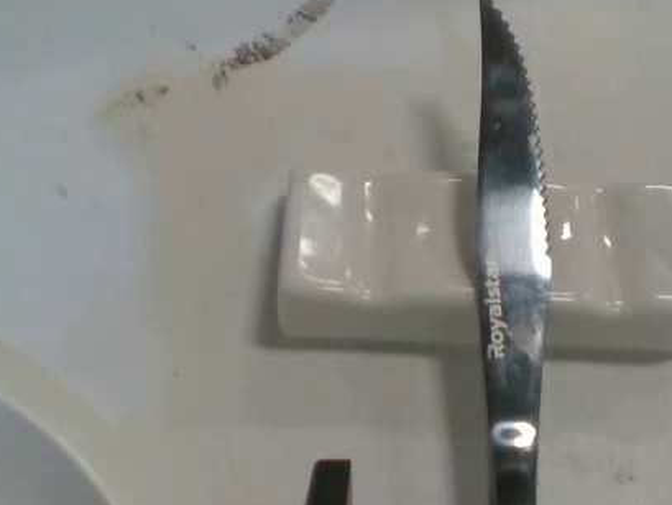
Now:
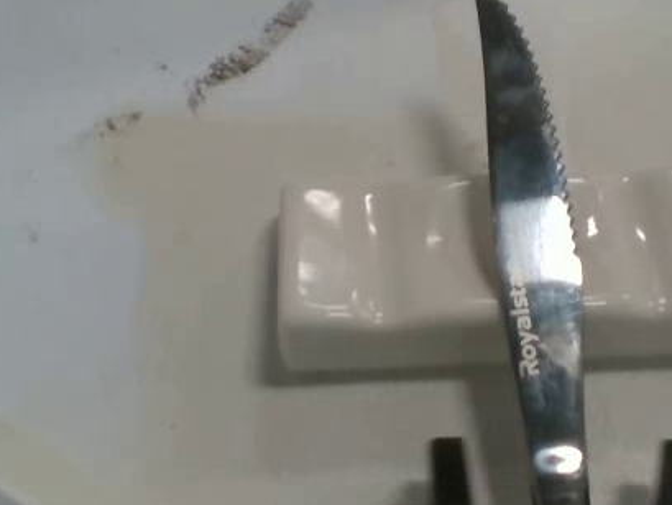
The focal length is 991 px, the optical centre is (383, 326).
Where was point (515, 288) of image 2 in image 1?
[490, 279]
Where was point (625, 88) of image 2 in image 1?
[611, 105]
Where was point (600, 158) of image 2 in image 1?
[581, 168]
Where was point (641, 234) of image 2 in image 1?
[608, 241]
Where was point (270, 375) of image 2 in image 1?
[267, 338]
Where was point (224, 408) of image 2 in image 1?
[222, 363]
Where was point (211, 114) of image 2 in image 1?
[232, 94]
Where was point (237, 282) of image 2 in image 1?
[243, 251]
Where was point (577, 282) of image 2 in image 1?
[546, 279]
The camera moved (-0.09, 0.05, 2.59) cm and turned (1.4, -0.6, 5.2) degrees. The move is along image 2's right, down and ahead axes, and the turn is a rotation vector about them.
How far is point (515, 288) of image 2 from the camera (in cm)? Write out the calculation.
Same point in image 1: (490, 279)
Lens distortion: small
With the camera's turn undone = (490, 279) rotated by (-1.4, 0.6, -5.2) degrees = (497, 293)
Shift in x = 497 − 515 = -18 px
Pixels from centre = 497 − 383 = 114 px
Depth = (focal length × move right − pixels from centre × move ahead) ÷ shift = (991 × (-0.09) − 114 × 2.59) ÷ (-18) = (-89.19 − 295.26) ÷ (-18) = -384.45 ÷ (-18) = 21.4 cm
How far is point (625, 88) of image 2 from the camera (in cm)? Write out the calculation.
Same point in image 1: (611, 105)
Lens distortion: small
With the camera's turn undone = (611, 105) rotated by (-1.4, 0.6, -5.2) degrees = (601, 110)
Shift in x = 601 − 625 = -24 px
Pixels from centre = 601 − 383 = 218 px
Depth = (focal length × move right − pixels from centre × move ahead) ÷ shift = (991 × (-0.09) − 218 × 2.59) ÷ (-24) = (-89.19 − 564.62) ÷ (-24) = -653.81 ÷ (-24) = 27.2 cm
